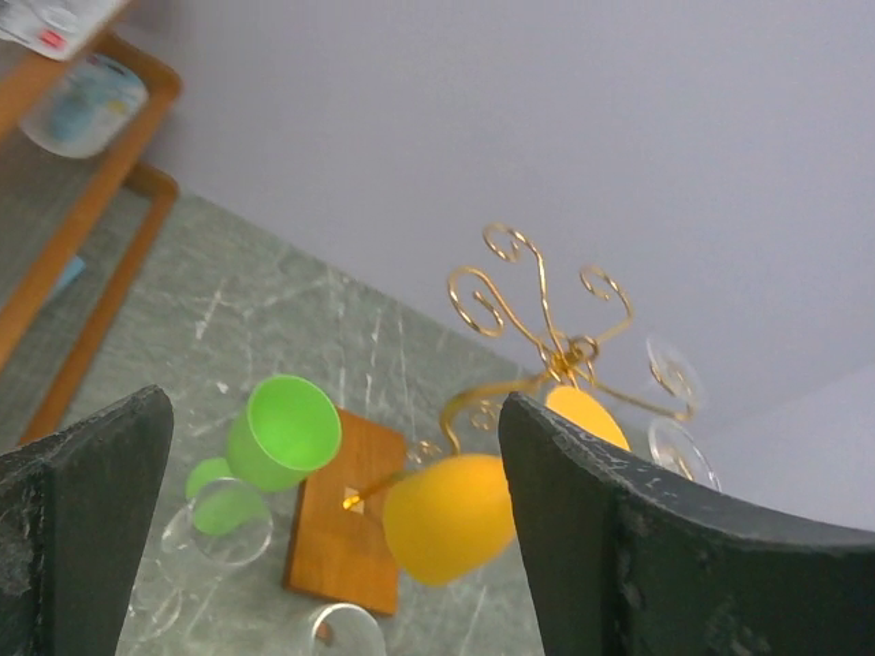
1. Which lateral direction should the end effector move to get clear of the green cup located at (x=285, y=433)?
Right
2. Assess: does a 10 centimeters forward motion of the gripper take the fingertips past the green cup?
No
